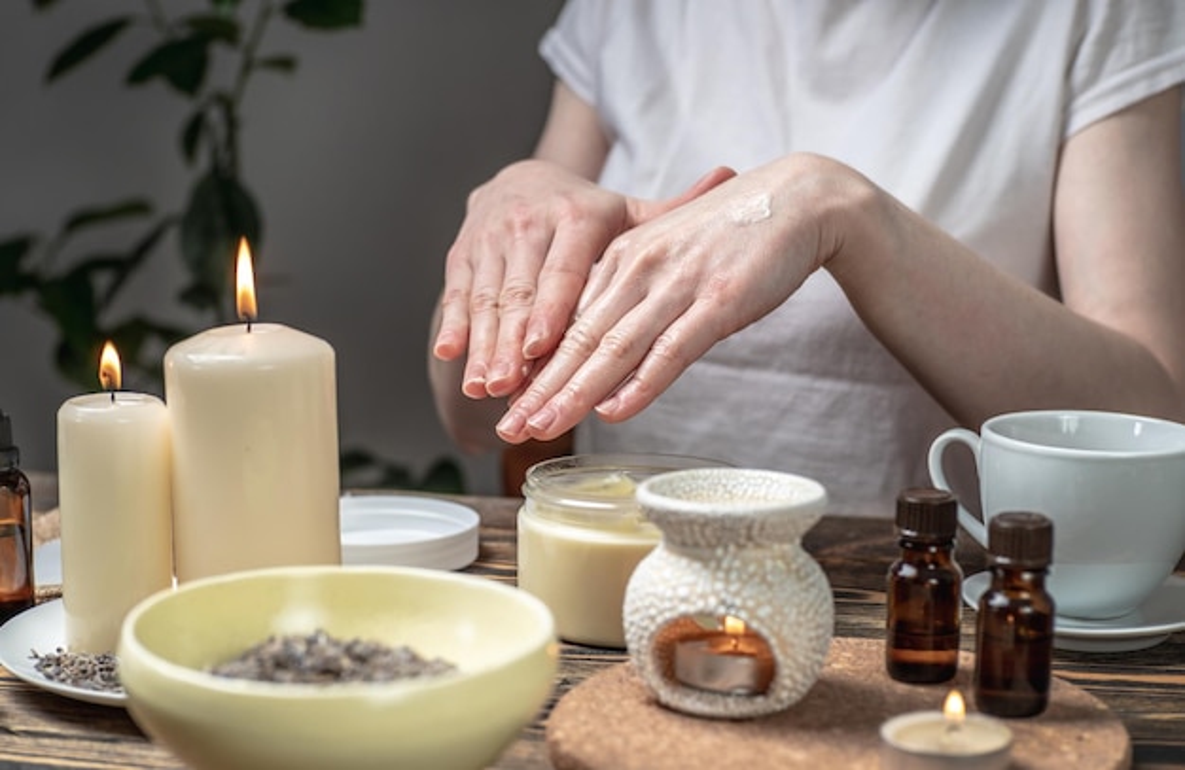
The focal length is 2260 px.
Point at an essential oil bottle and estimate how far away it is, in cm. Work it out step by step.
Pixel: (1015, 619)
Opposite edges: (1009, 716), (1023, 513)
Span in the image = sqrt((1023 - 1009)^2 + (716 - 513)^2) = 203 px
True span ≈ 7.4 cm
Distance from the camera = focal length * true span / span in the image = 2260 * 7.4 / 203 = 82.4 cm
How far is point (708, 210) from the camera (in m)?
1.049
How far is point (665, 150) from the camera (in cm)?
137.8
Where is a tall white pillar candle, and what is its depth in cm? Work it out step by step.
Pixel: (112, 511)
Opposite edges: (103, 651), (116, 385)
Span in the image = sqrt((116 - 103)^2 + (651 - 385)^2) = 266 px
True span ≈ 10.5 cm
Distance from the camera = focal length * true span / span in the image = 2260 * 10.5 / 266 = 89.2 cm
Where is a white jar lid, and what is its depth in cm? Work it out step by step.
Pixel: (407, 532)
Opposite edges: (341, 526), (476, 538)
Span in the image = sqrt((476 - 341)^2 + (538 - 526)^2) = 136 px
True span ≈ 6.3 cm
Distance from the camera = focal length * true span / span in the image = 2260 * 6.3 / 136 = 104.7 cm
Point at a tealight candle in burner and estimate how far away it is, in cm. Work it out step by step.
Pixel: (725, 661)
Opposite edges: (674, 659), (773, 663)
Span in the image = sqrt((773 - 674)^2 + (663 - 659)^2) = 99 px
True span ≈ 3.5 cm
Distance from the camera = focal length * true span / span in the image = 2260 * 3.5 / 99 = 79.9 cm
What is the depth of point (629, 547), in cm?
90.1
